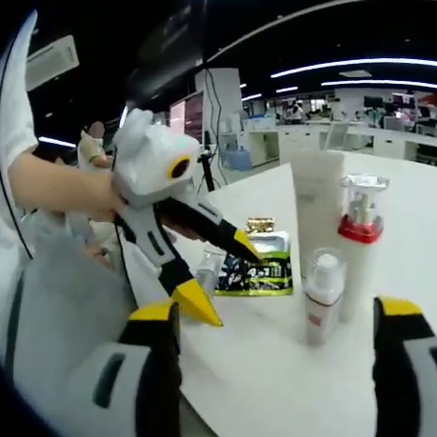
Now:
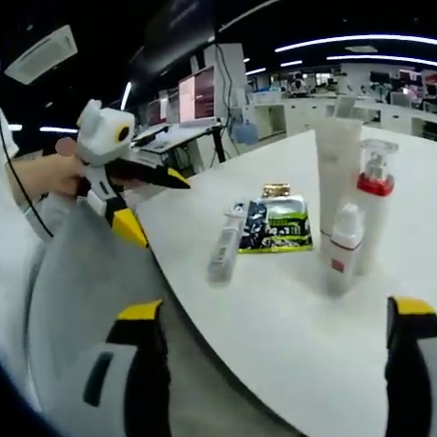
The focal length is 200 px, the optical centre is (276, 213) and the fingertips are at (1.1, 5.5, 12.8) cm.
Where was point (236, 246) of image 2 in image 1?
[211, 287]
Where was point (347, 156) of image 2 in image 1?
[326, 197]
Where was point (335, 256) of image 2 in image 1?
[312, 311]
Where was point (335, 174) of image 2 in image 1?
[313, 217]
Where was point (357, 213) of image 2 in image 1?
[335, 267]
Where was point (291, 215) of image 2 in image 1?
[273, 254]
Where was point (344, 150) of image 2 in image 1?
[323, 190]
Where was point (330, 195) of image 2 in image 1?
[309, 240]
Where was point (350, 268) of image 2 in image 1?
[329, 322]
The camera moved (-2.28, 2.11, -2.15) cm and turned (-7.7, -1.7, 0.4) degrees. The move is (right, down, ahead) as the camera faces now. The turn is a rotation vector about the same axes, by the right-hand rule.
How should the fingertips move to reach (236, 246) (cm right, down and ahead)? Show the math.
Same point in image 1: (211, 287)
Lens distortion: too large to triangulate
Depth ≈ 30.0 cm
Right of the camera ≈ -6.1 cm
Down from the camera ≈ 5.1 cm
From the fingertips = (right, down, depth) − fingertips = (-6.1, 5.1, 30.0) − (1.1, 5.5, 12.8) = (-7.2, -0.4, 17.2) cm
Between the fingers? no
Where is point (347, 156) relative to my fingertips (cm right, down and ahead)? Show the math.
Same point in image 1: (326, 197)
Lens distortion: too large to triangulate
Depth ≈ 19.6 cm
Right of the camera ≈ 7.5 cm
Down from the camera ≈ -6.0 cm
From the fingertips = (right, down, depth) − fingertips = (7.5, -6.0, 19.6) − (1.1, 5.5, 12.8) = (6.4, -11.5, 6.8) cm
Between the fingers? no
